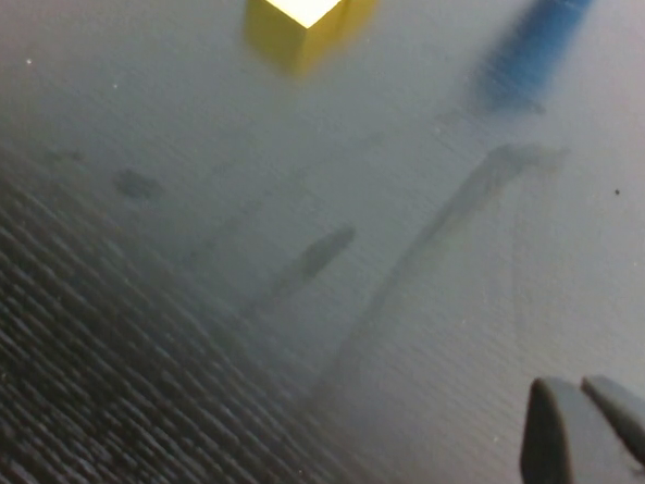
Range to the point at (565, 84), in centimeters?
Roughly 34.6 centimeters.
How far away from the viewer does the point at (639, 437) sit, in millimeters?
Somewhere near 93 millimeters.
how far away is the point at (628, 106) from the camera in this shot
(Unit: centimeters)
Approximately 35.0 centimeters.
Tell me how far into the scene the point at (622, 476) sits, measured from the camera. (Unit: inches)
About 3.3 inches.
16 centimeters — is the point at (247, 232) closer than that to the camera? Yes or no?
no
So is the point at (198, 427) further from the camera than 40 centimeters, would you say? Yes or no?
no
